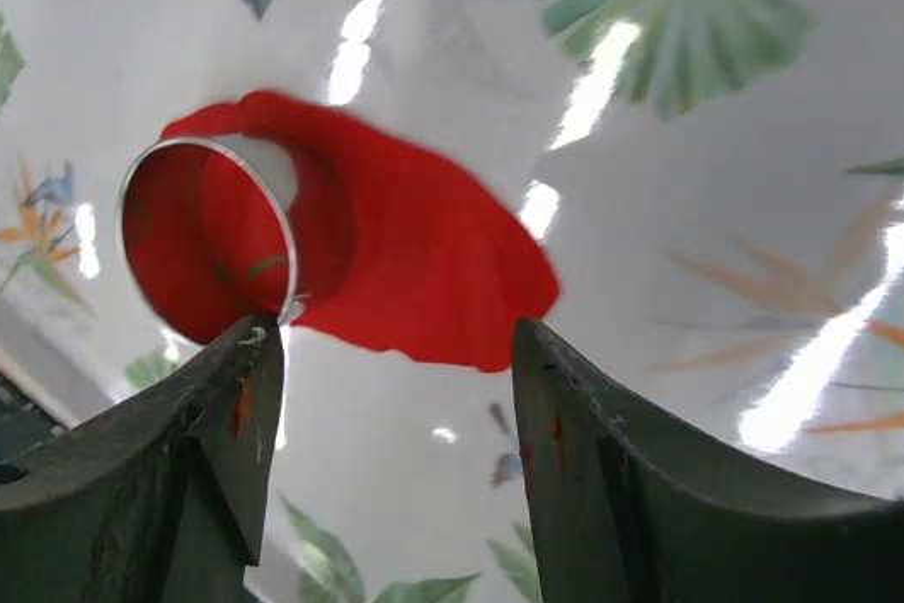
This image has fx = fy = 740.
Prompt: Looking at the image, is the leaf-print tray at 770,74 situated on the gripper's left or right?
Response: Right.

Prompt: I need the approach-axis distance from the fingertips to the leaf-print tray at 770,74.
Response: About 6.2 cm.

